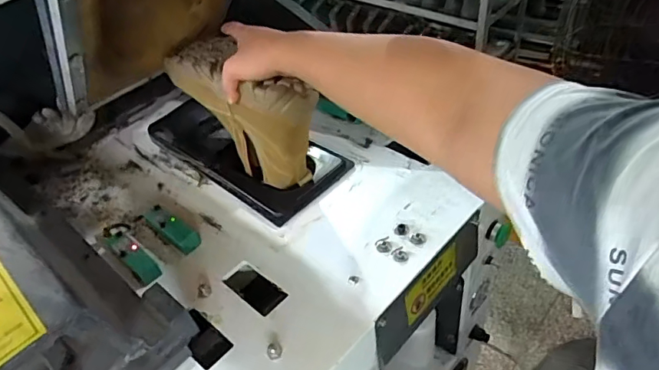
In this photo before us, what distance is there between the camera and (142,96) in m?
0.946

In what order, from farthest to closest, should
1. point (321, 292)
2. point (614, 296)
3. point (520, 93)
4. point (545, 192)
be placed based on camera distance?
point (321, 292) > point (520, 93) > point (545, 192) > point (614, 296)

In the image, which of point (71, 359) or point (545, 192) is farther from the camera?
point (71, 359)

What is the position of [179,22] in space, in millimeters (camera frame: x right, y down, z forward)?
(-240, -259, 779)

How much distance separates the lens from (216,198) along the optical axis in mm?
672

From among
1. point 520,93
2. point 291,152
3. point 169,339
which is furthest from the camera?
point 291,152

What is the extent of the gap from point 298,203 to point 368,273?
149 mm

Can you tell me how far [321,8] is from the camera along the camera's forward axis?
8.084 ft

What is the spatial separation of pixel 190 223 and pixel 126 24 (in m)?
0.356

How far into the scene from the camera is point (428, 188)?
63.3cm

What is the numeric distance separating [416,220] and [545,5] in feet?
6.585

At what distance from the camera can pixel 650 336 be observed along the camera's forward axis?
232 millimetres

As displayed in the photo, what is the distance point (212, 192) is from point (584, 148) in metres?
0.515

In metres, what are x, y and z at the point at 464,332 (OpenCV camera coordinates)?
(0.234, 0.258, 0.821)

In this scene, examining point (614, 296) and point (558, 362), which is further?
point (558, 362)

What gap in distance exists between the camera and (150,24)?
30.43 inches

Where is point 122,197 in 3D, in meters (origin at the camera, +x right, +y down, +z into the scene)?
(-0.305, 0.019, 0.703)

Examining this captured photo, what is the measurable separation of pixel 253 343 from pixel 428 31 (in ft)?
6.249

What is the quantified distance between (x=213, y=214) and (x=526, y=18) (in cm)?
209.4

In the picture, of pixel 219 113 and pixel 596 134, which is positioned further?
pixel 219 113

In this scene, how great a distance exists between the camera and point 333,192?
657 mm

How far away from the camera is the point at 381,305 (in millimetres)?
517

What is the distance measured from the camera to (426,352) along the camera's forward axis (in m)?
0.886
